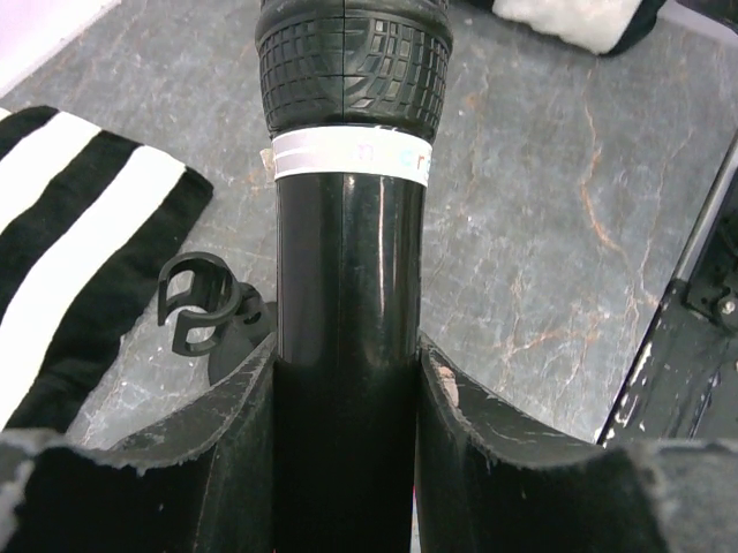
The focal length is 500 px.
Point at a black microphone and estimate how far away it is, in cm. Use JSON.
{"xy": [354, 54], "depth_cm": 9.8}
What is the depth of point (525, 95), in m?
0.561
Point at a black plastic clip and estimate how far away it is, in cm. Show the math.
Position in the image: (215, 294)
Edges: (195, 356), (203, 252)
Size in pixels = √((203 - 195)² + (356 - 252)²) = 104 px
True size ≈ 5.7 cm
Depth = focal length × true size / size in pixels = 500 × 5.7 / 104 = 27.4 cm
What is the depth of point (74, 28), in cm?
59.1
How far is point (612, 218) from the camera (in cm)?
50.0
